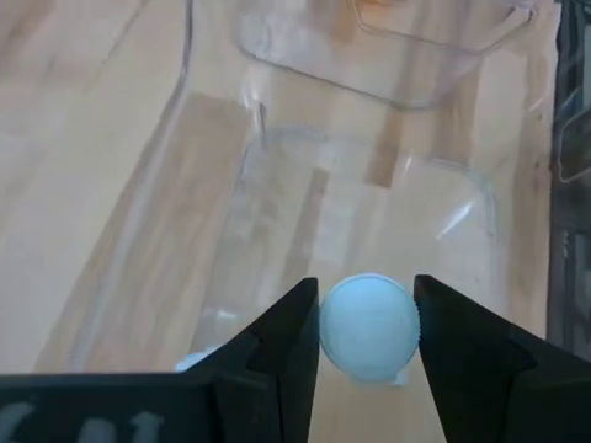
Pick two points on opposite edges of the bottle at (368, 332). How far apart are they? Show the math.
Actual size ~ 2.6 cm
Endpoints: (365, 382), (373, 274)
Apparent size = sqrt((373 - 365)**2 + (382 - 274)**2) = 108 px
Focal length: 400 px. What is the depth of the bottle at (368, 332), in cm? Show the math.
Depth = focal length * actual size / apparent size = 400 * 2.6 / 108 = 9.6 cm
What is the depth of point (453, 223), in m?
0.22
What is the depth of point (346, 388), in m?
0.18
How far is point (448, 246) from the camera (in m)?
0.22
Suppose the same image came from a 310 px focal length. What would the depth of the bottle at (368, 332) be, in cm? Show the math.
Depth = focal length * actual size / apparent size = 310 * 2.6 / 108 = 7.5 cm
